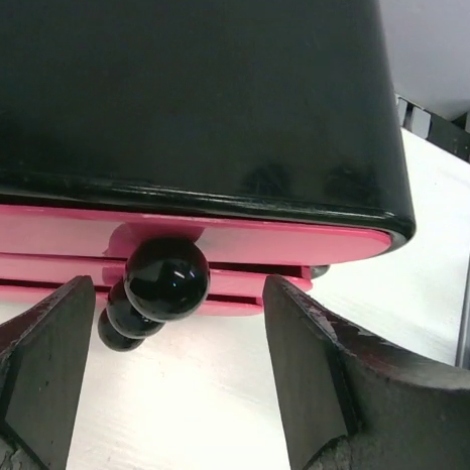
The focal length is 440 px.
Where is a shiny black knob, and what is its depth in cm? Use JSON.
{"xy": [165, 283], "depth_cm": 14.2}
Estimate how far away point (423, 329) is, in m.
0.353
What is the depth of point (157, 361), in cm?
29.4
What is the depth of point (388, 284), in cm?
35.8
